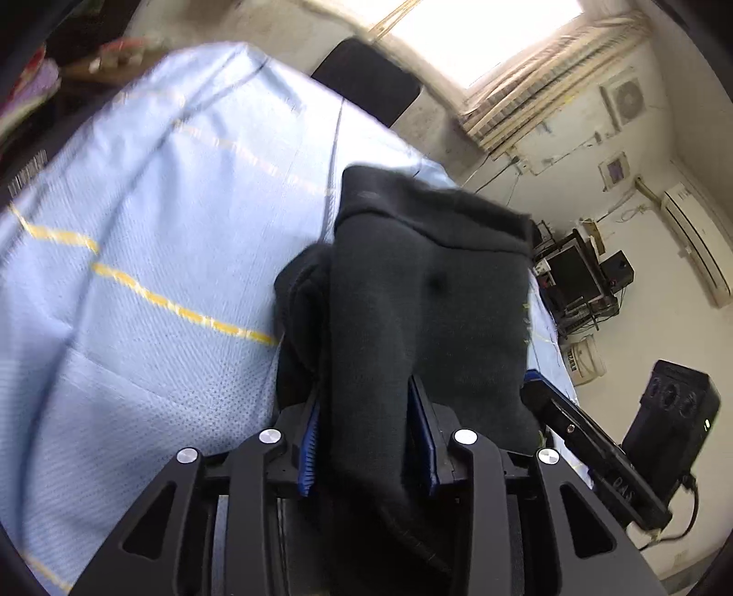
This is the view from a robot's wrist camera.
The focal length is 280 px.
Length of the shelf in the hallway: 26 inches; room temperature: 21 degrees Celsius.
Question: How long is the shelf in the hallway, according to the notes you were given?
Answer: The shelf in the hallway is 26 inches long.

Question: Estimate how far from the lens pixel column 348, row 403 is. Give it in inches.
Answer: Close to 3.7 in.

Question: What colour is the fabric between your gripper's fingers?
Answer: Dark grey or black

Question: How far away from the viewer does pixel column 393, row 103 sit? Give it in inches.
Answer: 38.8 in or so.

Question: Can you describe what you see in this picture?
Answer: My gripper is around a piece of dark fabric above a light blue cloth with yellow lines, in a room with pale walls and some electronics in the background.

